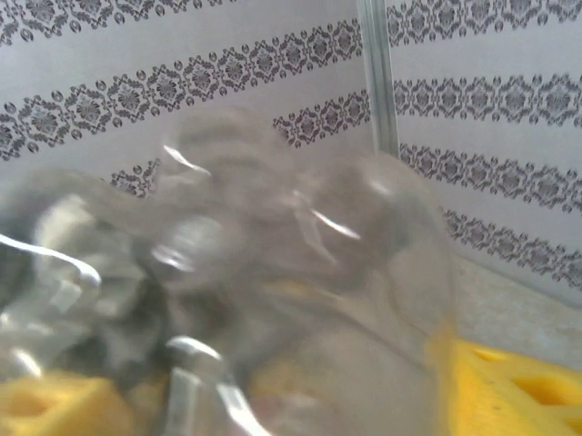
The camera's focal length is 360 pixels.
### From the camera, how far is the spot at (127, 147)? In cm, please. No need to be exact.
Roughly 56 cm from the viewpoint.

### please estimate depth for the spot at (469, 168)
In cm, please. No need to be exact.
The camera is 67 cm from the spot at (469, 168).

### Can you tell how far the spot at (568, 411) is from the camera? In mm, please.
61 mm, roughly.

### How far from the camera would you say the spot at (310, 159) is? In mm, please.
About 739 mm from the camera.

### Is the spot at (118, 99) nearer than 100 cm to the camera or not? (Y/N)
Y.

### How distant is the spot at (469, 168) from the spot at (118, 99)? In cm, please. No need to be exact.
I'd say 62 cm.

